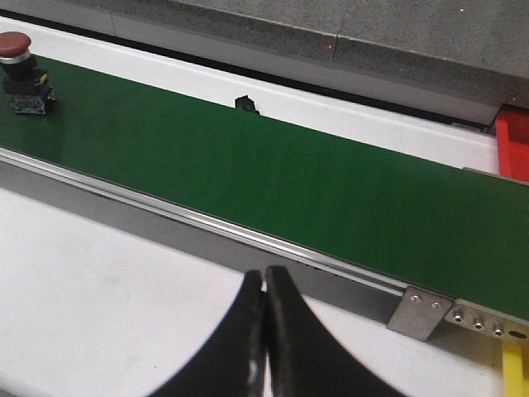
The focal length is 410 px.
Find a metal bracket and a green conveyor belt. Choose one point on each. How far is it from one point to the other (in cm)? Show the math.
Metal bracket: at (421, 309), depth ≈ 31.8 cm
Green conveyor belt: at (441, 227), depth ≈ 34.6 cm
Gap across the image ≈ 6.7 cm
Depth gap = 34.6 − 31.8 = 2.8 cm
Total distance = √(gap across the image² + depth gap²) = √(6.7² + 2.8²) = 7.3 cm
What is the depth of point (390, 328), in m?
0.35
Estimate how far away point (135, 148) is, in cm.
39.6
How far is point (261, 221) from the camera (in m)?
0.34
